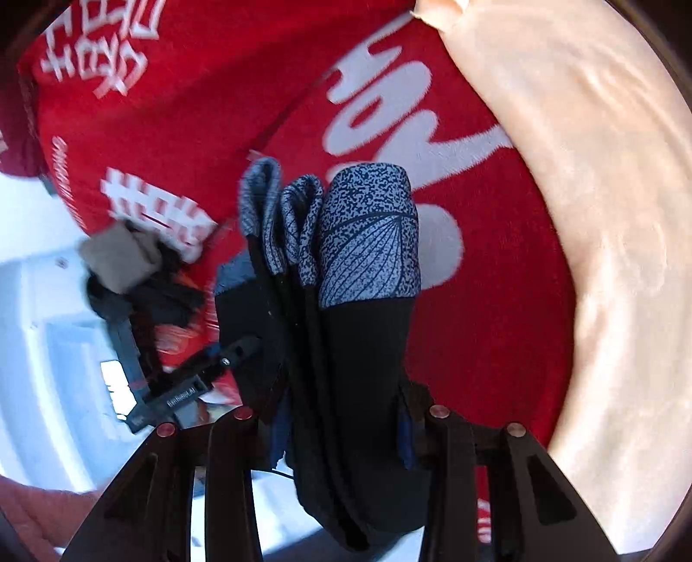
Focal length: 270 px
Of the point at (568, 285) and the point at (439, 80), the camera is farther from the point at (439, 80).
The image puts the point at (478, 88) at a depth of 0.11 meters.
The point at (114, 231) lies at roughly 0.56 meters from the camera.
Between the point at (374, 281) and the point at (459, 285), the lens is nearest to the point at (374, 281).
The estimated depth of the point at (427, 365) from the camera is 0.16 meters.
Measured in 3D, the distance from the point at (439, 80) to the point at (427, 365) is 0.20 meters.
